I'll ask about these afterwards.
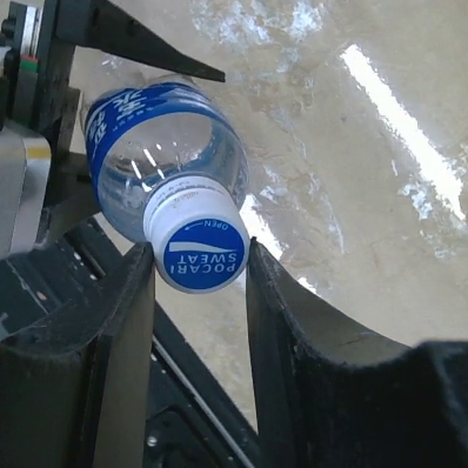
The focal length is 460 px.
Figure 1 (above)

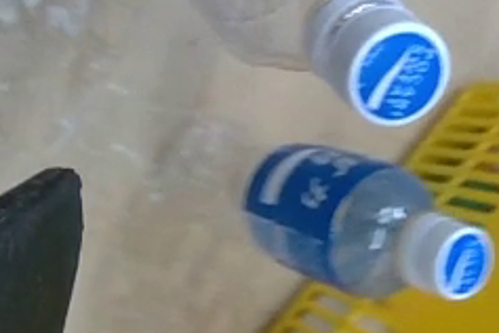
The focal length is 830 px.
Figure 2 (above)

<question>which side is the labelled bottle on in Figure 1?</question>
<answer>Left.</answer>
